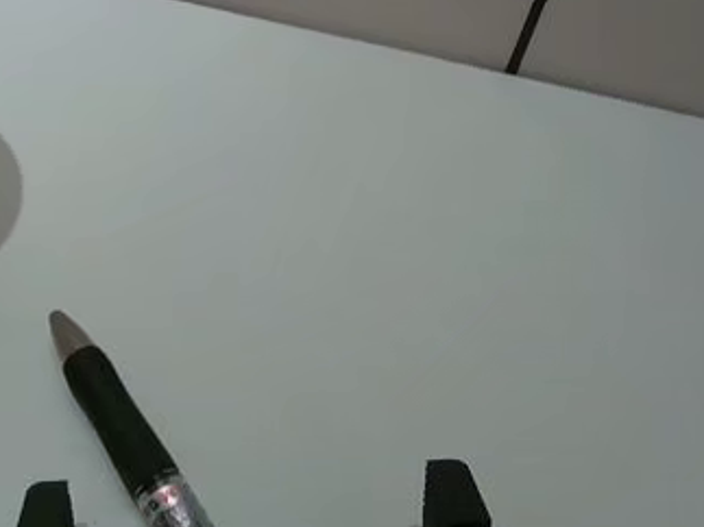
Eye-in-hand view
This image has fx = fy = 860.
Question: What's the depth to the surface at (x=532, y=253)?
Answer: 28.8 centimeters

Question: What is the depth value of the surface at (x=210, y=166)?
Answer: 28.1 centimeters

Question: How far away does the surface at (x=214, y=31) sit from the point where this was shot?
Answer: 32.3 centimeters

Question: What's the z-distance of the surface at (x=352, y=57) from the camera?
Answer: 32.8 centimeters

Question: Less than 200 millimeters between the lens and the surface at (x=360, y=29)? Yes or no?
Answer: no

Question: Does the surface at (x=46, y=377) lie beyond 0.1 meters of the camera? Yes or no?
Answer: yes

